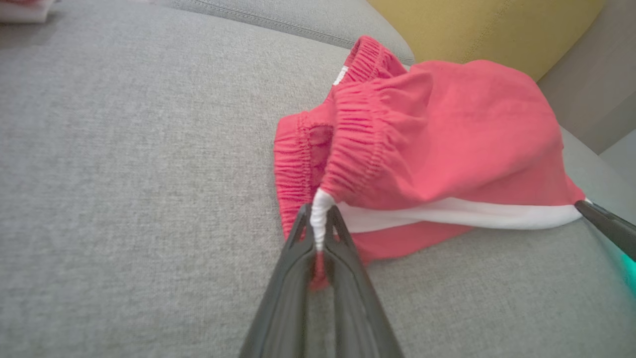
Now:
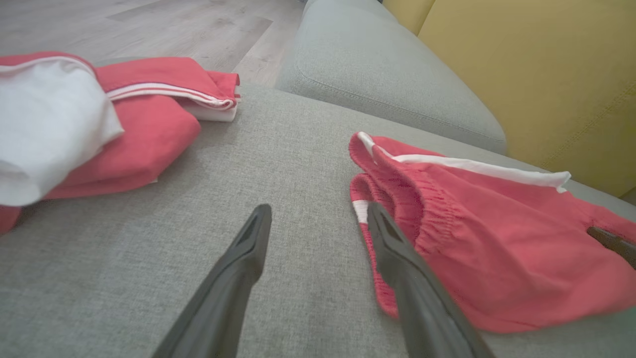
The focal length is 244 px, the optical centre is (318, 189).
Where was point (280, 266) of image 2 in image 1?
[101, 167]
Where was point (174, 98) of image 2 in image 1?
out of view
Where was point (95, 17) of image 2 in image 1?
out of view
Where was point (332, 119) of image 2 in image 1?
[203, 21]
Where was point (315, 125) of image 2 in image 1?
[176, 25]
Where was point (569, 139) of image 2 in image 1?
[468, 50]
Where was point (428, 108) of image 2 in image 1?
[333, 27]
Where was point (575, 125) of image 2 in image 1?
[472, 34]
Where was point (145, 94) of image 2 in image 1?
out of view
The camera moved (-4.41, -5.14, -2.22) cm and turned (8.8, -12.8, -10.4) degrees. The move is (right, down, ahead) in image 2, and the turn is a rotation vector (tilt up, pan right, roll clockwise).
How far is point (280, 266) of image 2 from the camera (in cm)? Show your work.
Match in image 1: (101, 167)
Lens distortion: too large to triangulate
Depth by eye ~ 14.1 cm
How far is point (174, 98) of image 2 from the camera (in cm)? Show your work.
Match in image 1: out of view, so can't triangulate
Depth by eye ~ 17.2 cm
